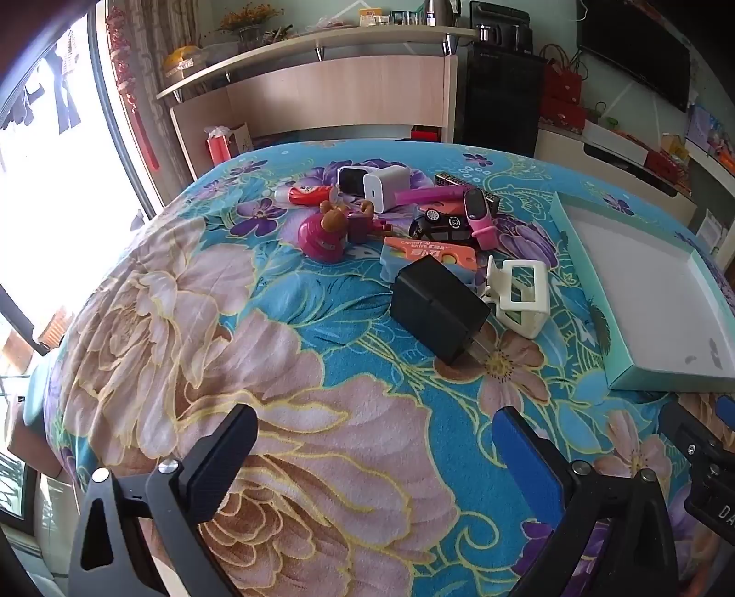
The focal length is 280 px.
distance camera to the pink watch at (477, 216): 0.198 m
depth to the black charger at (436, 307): 0.146 m
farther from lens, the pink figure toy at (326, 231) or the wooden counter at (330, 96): the wooden counter
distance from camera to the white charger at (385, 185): 0.254 m
